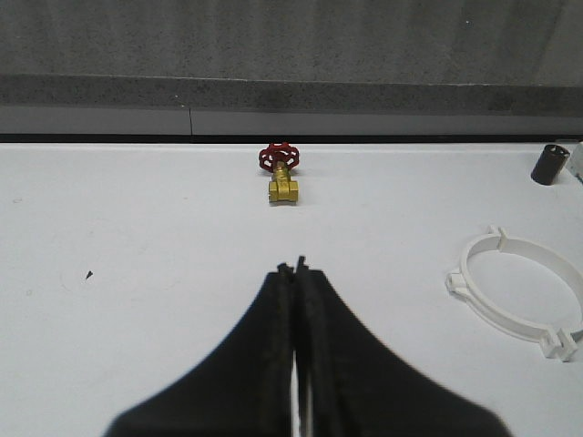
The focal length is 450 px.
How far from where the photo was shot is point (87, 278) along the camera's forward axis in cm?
42.9

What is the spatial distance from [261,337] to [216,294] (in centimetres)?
35.0

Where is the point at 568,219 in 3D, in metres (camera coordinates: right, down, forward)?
(0.335, 0.026, 0.546)

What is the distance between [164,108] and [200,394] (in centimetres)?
55.9

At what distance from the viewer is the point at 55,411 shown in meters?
0.333

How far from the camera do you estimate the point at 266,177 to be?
57.0 centimetres

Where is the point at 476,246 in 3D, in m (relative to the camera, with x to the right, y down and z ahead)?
(0.198, 0.052, 0.482)

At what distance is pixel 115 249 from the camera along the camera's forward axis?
0.459 m

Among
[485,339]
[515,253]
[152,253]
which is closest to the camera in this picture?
[485,339]

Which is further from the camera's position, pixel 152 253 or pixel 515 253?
pixel 515 253

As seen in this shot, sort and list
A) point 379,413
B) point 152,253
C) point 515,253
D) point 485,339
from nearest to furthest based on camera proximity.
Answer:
1. point 379,413
2. point 485,339
3. point 152,253
4. point 515,253

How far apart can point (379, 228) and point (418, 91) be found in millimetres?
212

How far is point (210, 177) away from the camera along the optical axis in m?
0.562

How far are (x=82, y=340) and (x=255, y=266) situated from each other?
16.7cm

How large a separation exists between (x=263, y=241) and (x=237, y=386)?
41.7 centimetres

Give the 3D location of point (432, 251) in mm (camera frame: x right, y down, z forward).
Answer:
(153, 58, 489)

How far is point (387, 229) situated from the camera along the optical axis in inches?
20.13

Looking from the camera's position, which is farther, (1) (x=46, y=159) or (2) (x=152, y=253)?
(1) (x=46, y=159)

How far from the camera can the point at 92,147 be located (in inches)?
23.40

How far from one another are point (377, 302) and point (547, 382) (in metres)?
0.153

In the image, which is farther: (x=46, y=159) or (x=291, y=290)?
(x=46, y=159)

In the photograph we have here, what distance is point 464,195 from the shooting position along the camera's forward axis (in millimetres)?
569

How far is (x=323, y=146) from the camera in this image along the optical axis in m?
0.636
